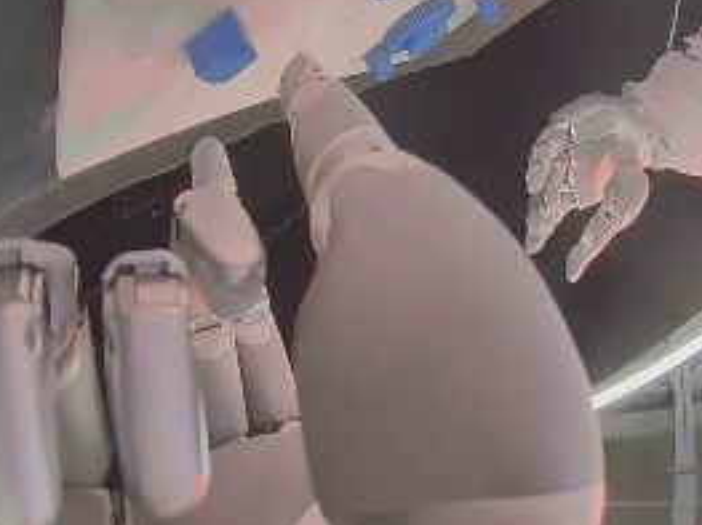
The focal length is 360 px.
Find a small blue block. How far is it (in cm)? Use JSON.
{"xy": [222, 46], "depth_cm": 11.9}
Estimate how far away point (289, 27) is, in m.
0.164
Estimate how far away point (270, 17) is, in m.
0.144
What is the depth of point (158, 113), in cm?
16.4
